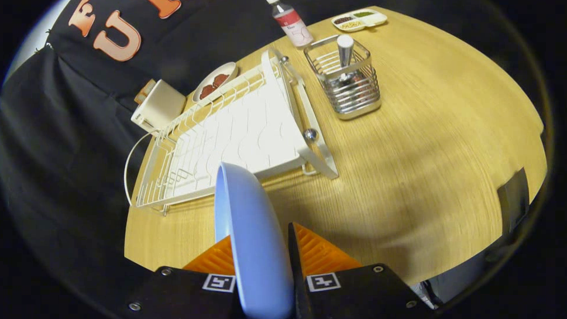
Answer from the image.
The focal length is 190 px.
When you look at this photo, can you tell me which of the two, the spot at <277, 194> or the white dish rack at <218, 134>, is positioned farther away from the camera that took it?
white dish rack at <218, 134>

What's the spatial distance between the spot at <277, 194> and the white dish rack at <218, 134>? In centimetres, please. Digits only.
21.6

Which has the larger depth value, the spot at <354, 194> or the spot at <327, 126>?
spot at <327, 126>

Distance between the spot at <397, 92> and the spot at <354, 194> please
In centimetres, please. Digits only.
18.5

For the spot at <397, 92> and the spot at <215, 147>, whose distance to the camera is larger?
spot at <215, 147>

